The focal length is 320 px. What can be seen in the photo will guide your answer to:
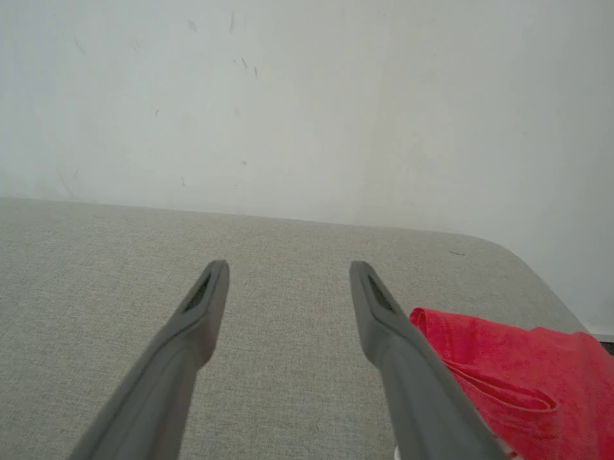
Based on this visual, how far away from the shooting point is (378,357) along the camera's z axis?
0.265ft

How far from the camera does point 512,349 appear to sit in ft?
0.80

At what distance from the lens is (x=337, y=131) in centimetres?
54.4

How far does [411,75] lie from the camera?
0.49 m

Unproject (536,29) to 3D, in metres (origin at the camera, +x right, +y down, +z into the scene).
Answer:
(0.322, -0.282, 0.446)

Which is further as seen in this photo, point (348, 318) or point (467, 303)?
point (467, 303)

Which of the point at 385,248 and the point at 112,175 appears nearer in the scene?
the point at 385,248

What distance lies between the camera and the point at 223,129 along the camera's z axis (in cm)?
55.5

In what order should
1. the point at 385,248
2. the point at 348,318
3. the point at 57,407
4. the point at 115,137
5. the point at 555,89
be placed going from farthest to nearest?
the point at 115,137 > the point at 555,89 > the point at 385,248 > the point at 348,318 > the point at 57,407

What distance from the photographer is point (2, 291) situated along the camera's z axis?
0.29m

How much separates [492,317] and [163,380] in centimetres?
34.9

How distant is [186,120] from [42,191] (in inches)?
15.60

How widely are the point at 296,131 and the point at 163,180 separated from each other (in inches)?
11.10

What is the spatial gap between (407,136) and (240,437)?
0.49 m

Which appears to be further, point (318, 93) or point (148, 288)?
point (318, 93)

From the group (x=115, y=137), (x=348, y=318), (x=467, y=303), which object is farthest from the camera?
(x=115, y=137)

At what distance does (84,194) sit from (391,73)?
644 mm

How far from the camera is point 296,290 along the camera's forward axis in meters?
0.33

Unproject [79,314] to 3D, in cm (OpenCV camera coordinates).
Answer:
(-20.5, 7.7, 27.5)

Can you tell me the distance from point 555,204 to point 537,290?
0.27 m

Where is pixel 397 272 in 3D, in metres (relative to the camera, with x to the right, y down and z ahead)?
(0.106, 0.050, 0.380)

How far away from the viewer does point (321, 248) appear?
1.353 feet

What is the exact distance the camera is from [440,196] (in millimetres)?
591
